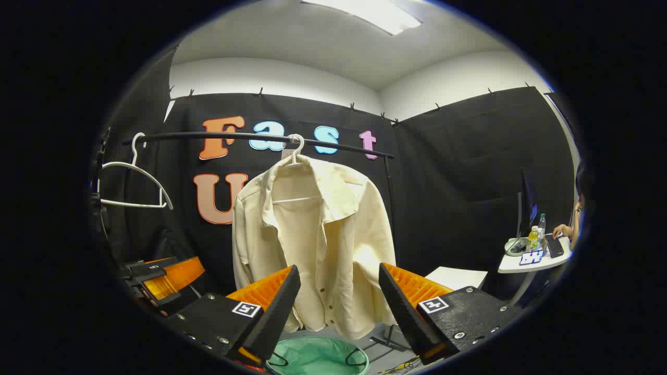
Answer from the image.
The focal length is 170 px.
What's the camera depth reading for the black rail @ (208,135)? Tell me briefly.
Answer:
It's 32.3 centimeters away.
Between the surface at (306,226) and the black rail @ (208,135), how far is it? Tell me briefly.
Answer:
Best guess: 38.5 centimeters.
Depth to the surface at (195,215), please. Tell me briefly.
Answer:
Close to 70.4 centimeters.
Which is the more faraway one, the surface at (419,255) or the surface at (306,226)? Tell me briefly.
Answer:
That would be the surface at (419,255).
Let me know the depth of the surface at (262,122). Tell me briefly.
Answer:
That's 95.8 centimeters.
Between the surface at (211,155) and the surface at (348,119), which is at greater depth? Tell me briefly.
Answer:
The surface at (348,119) sits farther back.
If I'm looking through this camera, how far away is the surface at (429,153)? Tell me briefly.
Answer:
About 132.7 centimeters.
